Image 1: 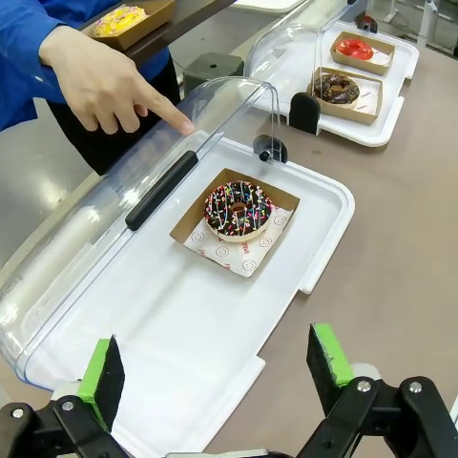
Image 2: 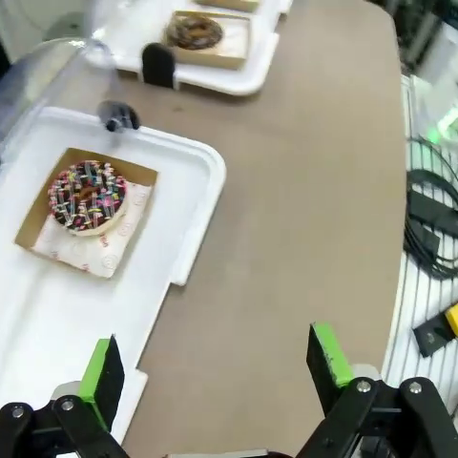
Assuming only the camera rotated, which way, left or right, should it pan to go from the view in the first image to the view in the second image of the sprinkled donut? Right.
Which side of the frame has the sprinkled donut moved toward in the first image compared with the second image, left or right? Right.
